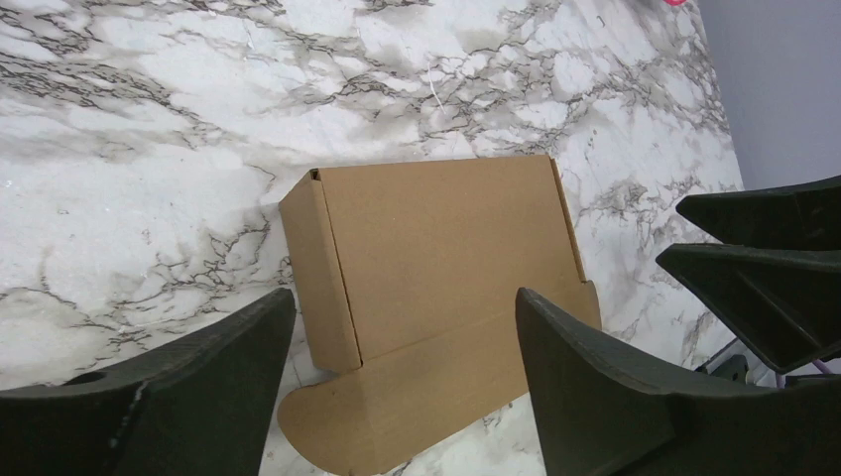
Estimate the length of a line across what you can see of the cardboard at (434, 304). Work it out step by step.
Real size ≈ 14.1 cm
Edges: (425, 163), (443, 438)
Size in the image = √((443 - 425)² + (438 - 163)²) = 276 px
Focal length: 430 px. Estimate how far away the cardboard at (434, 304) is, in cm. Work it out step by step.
Depth = focal length × real size / size in the image = 430 × 14.1 / 276 = 22.0 cm
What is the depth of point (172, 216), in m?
0.205
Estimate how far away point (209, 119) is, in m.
0.221
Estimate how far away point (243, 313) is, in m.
0.116
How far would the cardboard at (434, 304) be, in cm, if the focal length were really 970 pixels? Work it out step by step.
Depth = focal length × real size / size in the image = 970 × 14.1 / 276 = 49.6 cm
